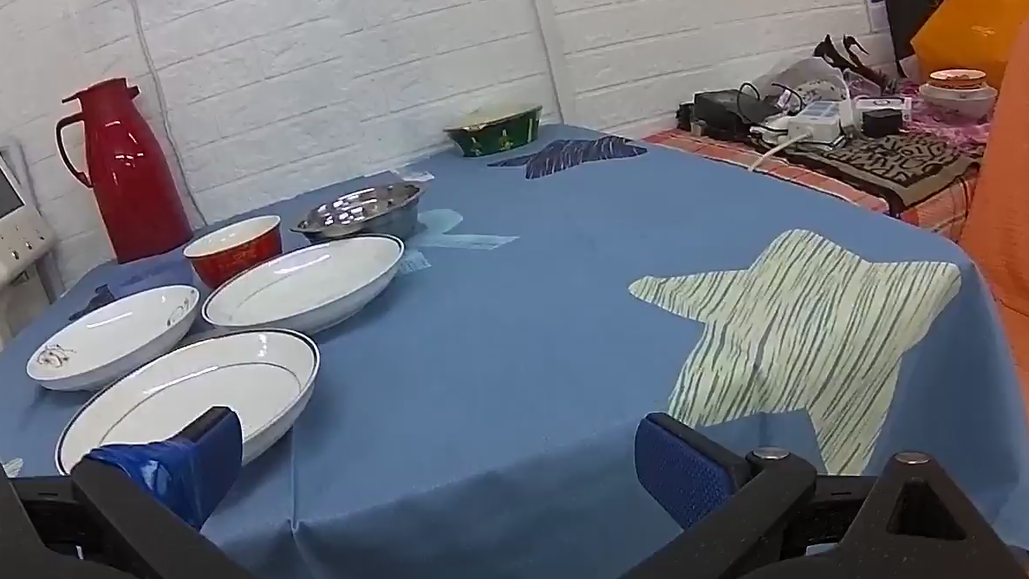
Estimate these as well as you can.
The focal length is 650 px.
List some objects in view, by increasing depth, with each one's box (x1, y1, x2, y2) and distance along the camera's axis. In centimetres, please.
1. white plate: [56, 330, 320, 473], 40.6 cm
2. white plate: [203, 235, 405, 334], 56.6 cm
3. white plate: [27, 285, 199, 391], 56.6 cm
4. red and white bowl: [183, 215, 282, 289], 60.1 cm
5. stainless steel bowl: [292, 183, 421, 243], 60.8 cm
6. red thermos jug: [55, 77, 192, 263], 93.9 cm
7. green bowl: [446, 106, 541, 157], 98.2 cm

